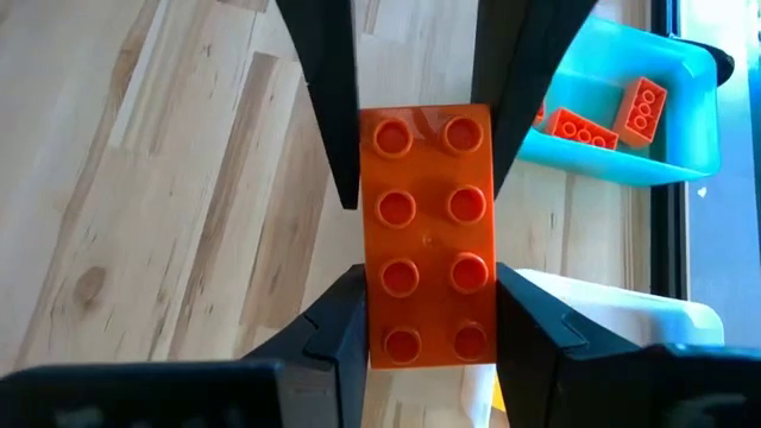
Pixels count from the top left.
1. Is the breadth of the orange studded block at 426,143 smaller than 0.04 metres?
Yes.
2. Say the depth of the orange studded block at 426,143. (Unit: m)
The camera is 0.092 metres from the orange studded block at 426,143.
